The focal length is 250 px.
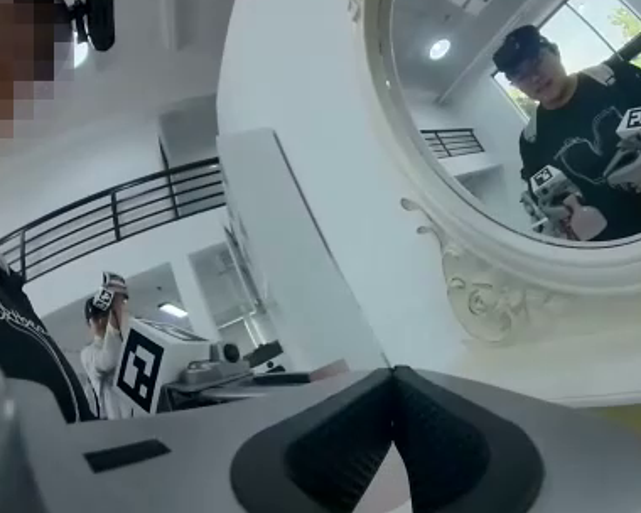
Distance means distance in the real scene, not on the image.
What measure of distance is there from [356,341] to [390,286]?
321mm

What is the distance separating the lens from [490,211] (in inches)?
12.83

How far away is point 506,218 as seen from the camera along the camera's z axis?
0.30 m

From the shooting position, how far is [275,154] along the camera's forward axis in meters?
1.08

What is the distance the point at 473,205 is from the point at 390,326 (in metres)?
0.51

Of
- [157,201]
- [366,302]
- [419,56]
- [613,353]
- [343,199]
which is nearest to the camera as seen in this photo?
[613,353]

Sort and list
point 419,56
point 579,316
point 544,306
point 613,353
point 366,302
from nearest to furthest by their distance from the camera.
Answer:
point 613,353
point 579,316
point 544,306
point 419,56
point 366,302

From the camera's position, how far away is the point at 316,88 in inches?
26.71

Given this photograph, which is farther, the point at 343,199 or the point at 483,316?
the point at 343,199

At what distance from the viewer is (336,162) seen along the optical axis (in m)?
0.72

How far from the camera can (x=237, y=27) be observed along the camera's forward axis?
1.32 meters

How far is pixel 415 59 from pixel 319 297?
77.2 centimetres

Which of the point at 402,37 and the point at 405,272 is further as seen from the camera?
the point at 405,272

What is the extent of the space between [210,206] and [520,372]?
12.108 feet

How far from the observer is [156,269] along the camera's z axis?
111.43 inches

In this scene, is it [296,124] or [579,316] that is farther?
[296,124]

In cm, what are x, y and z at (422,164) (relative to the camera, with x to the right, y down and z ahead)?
(17.3, -16.3, 40.4)

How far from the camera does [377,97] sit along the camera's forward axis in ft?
1.32

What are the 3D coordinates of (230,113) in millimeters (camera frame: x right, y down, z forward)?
(-830, -1200, 2070)

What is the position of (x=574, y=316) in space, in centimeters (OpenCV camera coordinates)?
(31.8, 8.6, 22.1)

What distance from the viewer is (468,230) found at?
0.33 m

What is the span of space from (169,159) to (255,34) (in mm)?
3464

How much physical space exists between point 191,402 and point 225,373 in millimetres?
40
